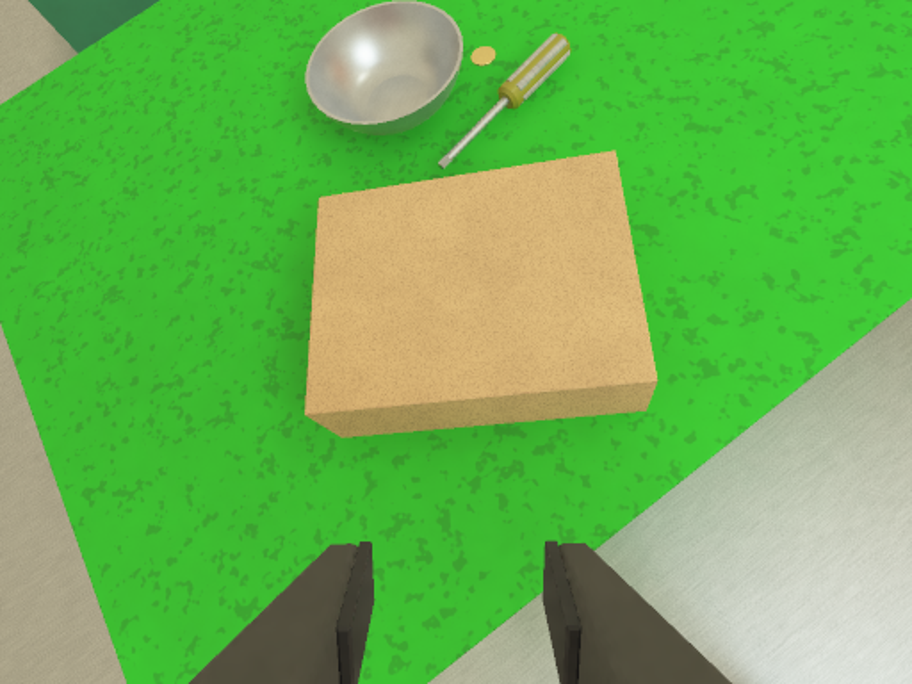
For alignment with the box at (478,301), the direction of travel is right.
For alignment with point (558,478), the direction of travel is right.
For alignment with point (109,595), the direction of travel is left.
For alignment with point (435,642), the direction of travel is left.
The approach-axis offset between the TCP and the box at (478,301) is 27.4 cm.
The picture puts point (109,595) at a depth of 41.9 cm.
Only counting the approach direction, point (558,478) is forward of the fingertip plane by 25.7 cm.
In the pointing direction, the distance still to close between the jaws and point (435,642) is 20.9 cm.
